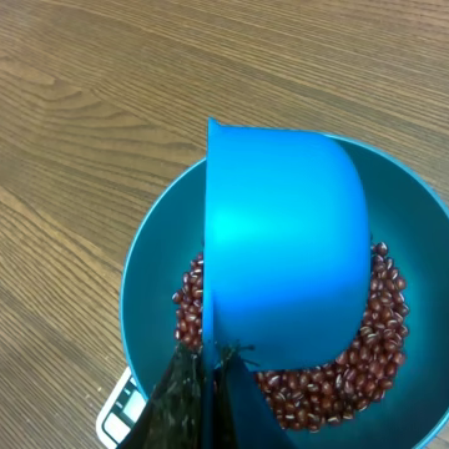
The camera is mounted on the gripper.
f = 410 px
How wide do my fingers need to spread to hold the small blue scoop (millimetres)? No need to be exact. About 46 mm across.
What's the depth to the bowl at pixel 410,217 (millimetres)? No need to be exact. The depth is 209 mm.
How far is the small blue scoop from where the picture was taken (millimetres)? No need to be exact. Roughly 106 mm.
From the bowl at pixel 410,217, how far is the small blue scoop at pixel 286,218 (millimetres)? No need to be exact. Roughly 132 mm in a straight line.
